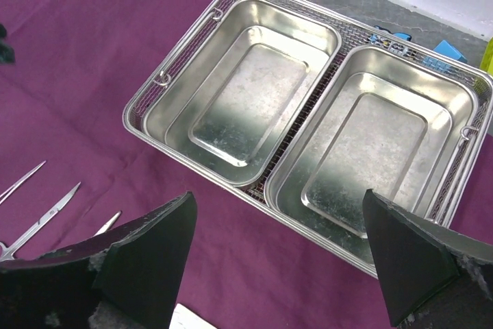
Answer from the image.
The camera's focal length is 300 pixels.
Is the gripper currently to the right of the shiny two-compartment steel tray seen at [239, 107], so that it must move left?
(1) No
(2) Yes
2
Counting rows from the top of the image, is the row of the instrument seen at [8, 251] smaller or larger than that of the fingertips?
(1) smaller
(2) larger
2
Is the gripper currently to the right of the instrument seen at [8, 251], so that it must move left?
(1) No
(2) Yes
2
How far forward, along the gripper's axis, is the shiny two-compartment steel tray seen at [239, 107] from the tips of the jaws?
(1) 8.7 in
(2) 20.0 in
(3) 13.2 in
1
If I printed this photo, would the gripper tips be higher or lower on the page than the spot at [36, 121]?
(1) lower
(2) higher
1
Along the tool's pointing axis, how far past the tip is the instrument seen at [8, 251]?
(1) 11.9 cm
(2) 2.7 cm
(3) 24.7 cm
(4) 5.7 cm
4
